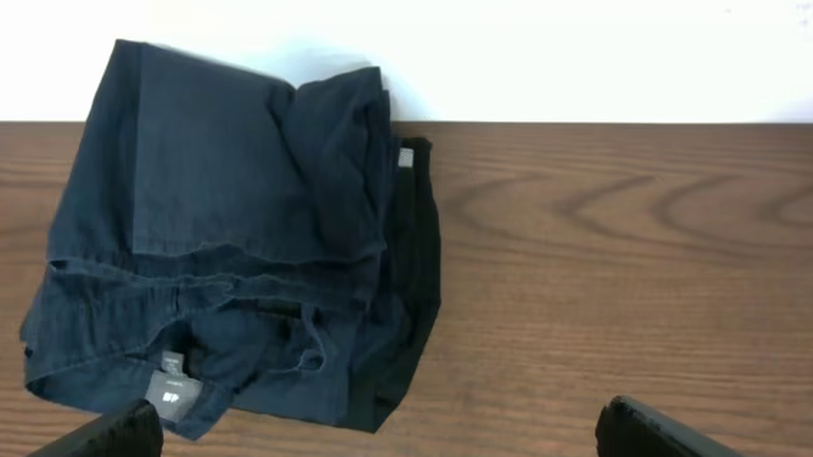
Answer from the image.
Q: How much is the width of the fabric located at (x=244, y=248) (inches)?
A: Approximately 11.6in.
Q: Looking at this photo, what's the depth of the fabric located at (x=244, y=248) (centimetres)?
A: It's roughly 31.8cm from the lens.
